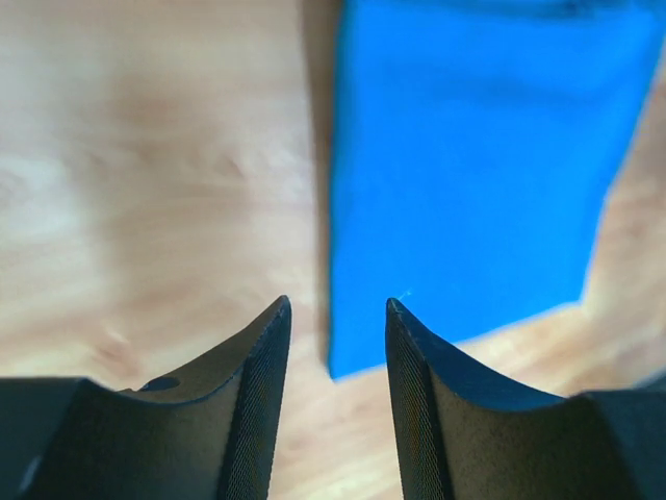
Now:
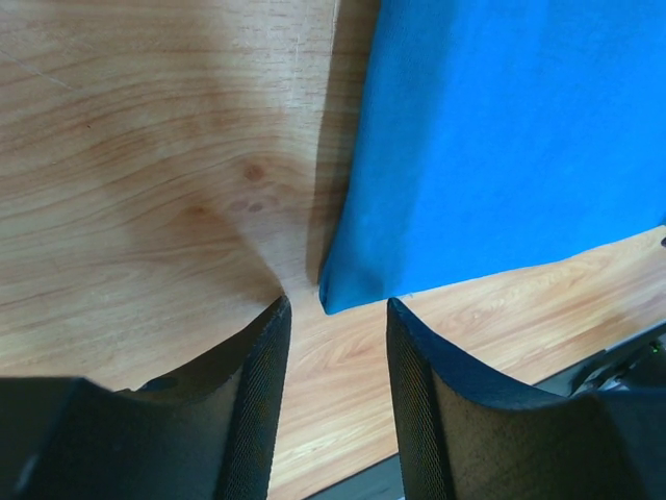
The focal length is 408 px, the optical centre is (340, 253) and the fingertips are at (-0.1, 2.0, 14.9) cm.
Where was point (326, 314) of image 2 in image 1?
[333, 382]
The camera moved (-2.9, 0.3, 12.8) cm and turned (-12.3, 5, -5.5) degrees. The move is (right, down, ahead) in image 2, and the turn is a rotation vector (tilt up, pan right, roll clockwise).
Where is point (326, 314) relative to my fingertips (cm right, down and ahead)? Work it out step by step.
Match in image 1: (333, 382)
Lens distortion: small
Without the rotation = (333, 382) rotated by (12.3, -5, 5.5) degrees = (290, 288)
Parallax in x = 290 - 326 = -36 px
Pixels from centre = 290 - 340 = -50 px
Depth = (focal length · move right - pixels from centre · move ahead) / parallax = (408 · (-2.9) - (-50) · 12.8) / (-36) = (-1183.2 - (-640)) / (-36) = -543.2 / (-36) = 15.1 cm
Right of the camera = (x - centre x) · depth / focal length = (326 - 340) · 15.1 / 408 = -0.5 cm
Down from the camera = (y - centre y) · depth / focal length = (314 - 253) · 15.1 / 408 = 2.3 cm
Offset = (right, down, depth) - fingertips = (-0.5, 2.3, 15.1) - (-0.1, 2.0, 14.9) = (-0.4, 0.3, 0.2) cm
Is that point where the fingertips would close? yes
